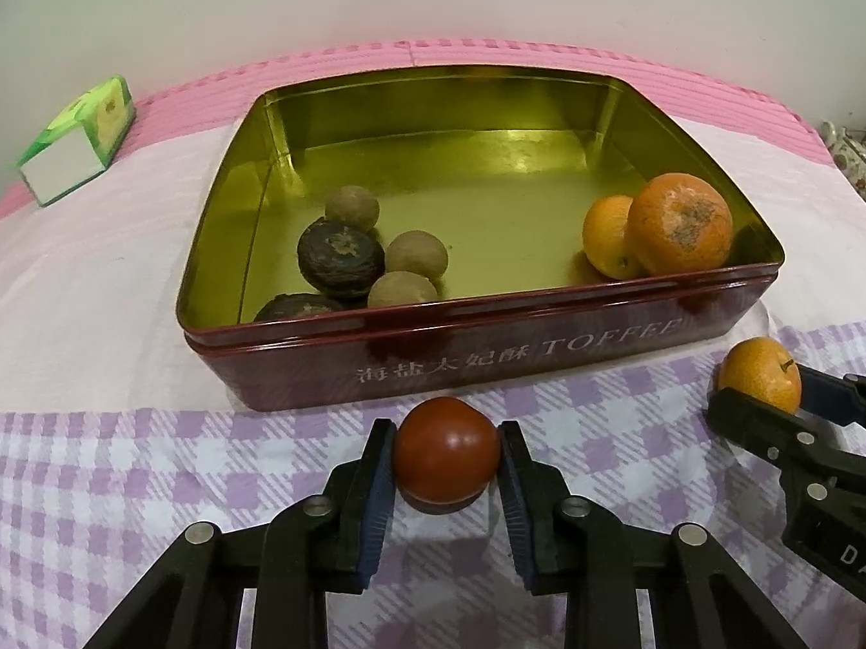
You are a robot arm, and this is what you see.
- nearer to lens (the glossy red tomato at pixel (447, 445) / the cloth at pixel (136, 422)): the glossy red tomato
- gripper opening for the glossy red tomato at pixel (447, 445): 3 cm
- real distance the cloth at pixel (136, 422) to the glossy red tomato at pixel (447, 445): 13 cm
